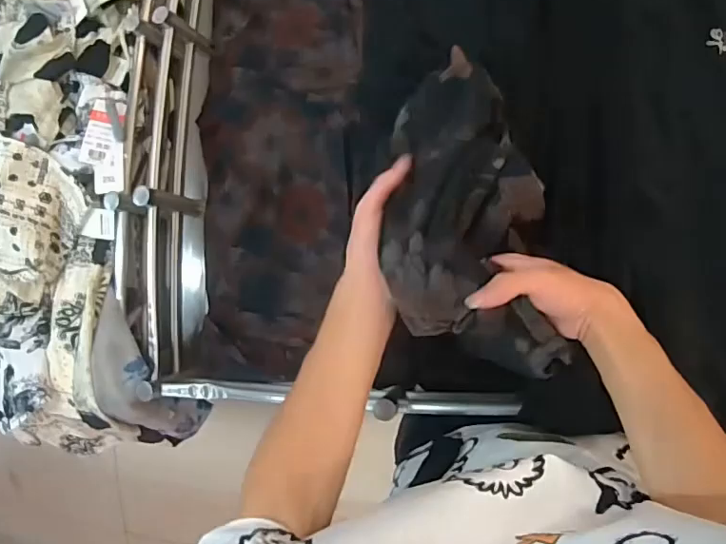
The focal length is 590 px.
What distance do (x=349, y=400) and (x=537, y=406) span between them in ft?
0.716

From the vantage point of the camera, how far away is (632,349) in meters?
0.433

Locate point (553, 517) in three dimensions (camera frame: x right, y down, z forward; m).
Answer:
(0.148, 0.196, 0.417)

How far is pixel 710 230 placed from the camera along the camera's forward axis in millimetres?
581

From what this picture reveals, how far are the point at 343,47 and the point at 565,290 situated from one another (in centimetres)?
46.7

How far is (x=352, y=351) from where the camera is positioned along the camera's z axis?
19.27 inches

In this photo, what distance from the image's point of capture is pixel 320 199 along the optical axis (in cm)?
74.6

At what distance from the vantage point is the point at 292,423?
0.471 m

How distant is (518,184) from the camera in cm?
48.5

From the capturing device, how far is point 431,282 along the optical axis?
459mm

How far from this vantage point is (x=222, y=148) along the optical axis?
0.774 meters

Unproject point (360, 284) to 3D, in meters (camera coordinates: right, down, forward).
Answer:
(-0.002, 0.011, 0.499)

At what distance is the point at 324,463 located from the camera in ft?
1.511

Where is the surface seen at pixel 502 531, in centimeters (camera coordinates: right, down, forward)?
(10.2, 19.6, 40.0)

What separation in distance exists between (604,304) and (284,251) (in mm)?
430

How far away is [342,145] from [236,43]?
0.220 m
